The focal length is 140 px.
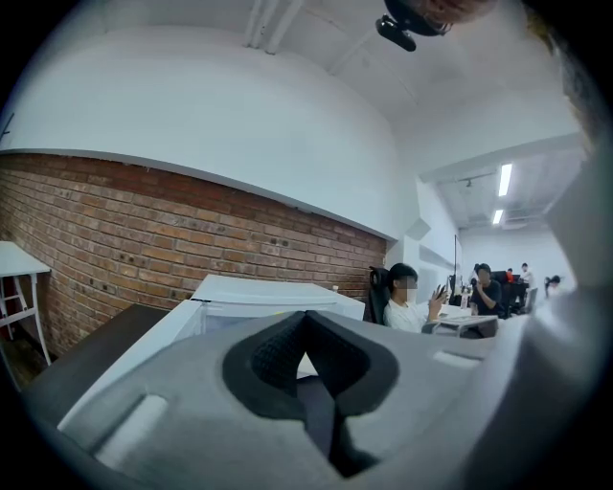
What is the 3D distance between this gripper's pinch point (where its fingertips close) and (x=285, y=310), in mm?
238

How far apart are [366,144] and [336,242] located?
0.953m

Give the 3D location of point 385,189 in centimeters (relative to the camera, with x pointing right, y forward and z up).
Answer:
(72.8, 118.5, 50.1)

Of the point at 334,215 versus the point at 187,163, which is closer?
the point at 187,163

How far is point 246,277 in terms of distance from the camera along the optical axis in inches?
28.50

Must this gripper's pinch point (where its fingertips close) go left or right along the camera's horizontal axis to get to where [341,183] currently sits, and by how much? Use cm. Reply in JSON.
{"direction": "right", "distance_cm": 22.8}

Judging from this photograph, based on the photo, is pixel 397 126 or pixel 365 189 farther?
pixel 397 126

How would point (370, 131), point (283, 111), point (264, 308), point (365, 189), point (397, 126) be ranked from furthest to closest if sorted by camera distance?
1. point (397, 126)
2. point (370, 131)
3. point (365, 189)
4. point (283, 111)
5. point (264, 308)

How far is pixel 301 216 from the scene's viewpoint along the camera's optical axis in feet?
2.950

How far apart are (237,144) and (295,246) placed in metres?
0.641

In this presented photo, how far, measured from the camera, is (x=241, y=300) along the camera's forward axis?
27.7 centimetres

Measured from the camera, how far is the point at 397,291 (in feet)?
2.908

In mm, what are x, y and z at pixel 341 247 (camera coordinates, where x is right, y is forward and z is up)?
(261, 1052, -30)

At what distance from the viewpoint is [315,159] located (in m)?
0.818

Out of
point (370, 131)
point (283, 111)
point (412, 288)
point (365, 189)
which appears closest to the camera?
point (283, 111)

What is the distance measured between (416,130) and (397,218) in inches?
47.99

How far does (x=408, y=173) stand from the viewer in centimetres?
122.6

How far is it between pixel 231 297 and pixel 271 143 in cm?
77.6

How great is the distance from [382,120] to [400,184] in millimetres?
1003

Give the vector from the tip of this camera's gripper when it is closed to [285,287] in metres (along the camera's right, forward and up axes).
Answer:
(-0.076, 0.363, -0.096)

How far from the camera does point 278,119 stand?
701 millimetres

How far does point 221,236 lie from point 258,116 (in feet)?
2.326

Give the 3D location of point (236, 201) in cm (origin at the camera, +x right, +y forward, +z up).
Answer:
(-37.4, 71.3, 22.5)

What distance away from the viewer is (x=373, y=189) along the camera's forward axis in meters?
1.083

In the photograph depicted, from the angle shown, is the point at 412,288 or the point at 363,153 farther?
the point at 363,153

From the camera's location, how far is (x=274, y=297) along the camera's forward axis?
0.339 meters

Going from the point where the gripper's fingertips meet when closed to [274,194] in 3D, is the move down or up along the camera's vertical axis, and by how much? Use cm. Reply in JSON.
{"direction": "up", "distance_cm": 30.6}
